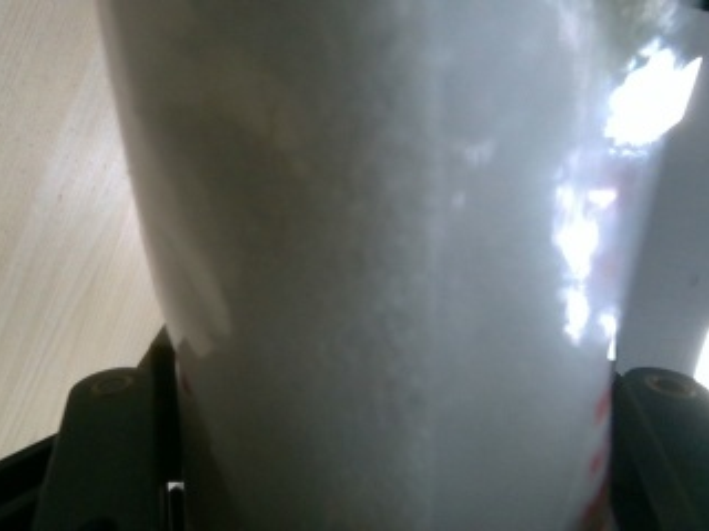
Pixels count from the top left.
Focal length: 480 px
The range from the camera to the bag at <377, 266> is 5.8 cm.
The spot at <34, 419> appears at a camera distance of 25.6 cm.
The estimated depth of the spot at <43, 379> from the camera is 25.2 cm.
The camera is separated from the spot at <645, 377> by 7.9 cm.
Between the spot at <663, 425> and the spot at <45, 399>, the object deeper in the scene is the spot at <45, 399>.
